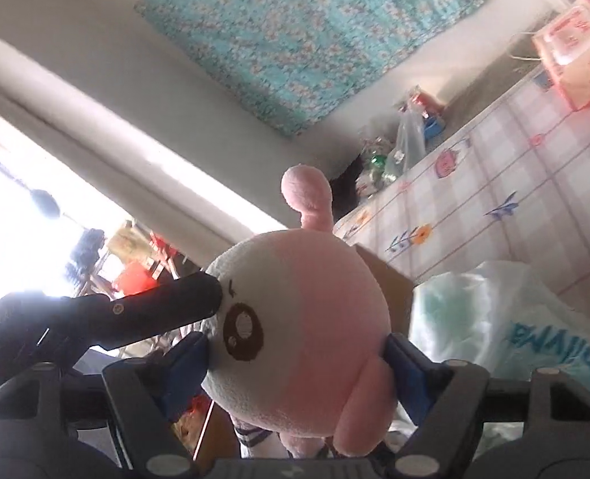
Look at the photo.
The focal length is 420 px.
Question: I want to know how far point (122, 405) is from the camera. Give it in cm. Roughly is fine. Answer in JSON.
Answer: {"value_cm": 7}

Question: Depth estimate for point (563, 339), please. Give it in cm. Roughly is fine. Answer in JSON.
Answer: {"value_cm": 24}

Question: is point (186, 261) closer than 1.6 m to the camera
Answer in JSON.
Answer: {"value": false}

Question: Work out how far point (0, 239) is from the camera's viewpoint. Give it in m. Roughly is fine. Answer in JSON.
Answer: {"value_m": 2.55}

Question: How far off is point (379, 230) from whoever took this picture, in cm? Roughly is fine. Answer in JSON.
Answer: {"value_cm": 75}

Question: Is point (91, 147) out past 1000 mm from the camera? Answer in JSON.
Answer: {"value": true}

